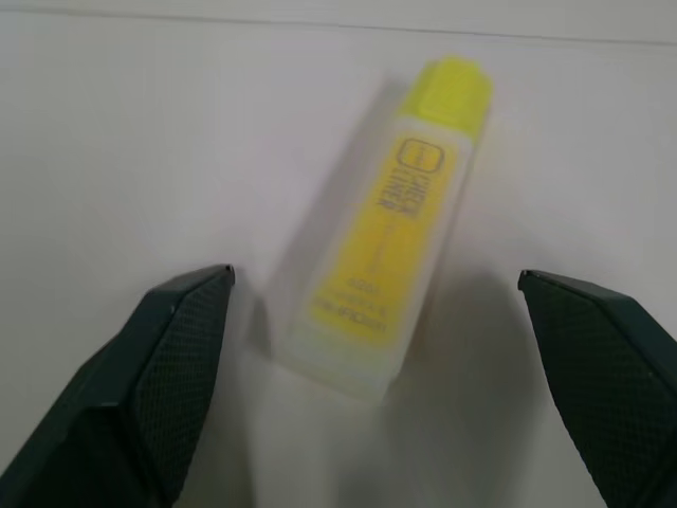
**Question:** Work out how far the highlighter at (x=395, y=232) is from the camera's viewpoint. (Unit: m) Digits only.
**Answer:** 0.094

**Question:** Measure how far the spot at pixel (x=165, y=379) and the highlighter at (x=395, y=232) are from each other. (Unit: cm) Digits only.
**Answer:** 5.5

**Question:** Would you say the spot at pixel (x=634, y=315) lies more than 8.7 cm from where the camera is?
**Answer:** no

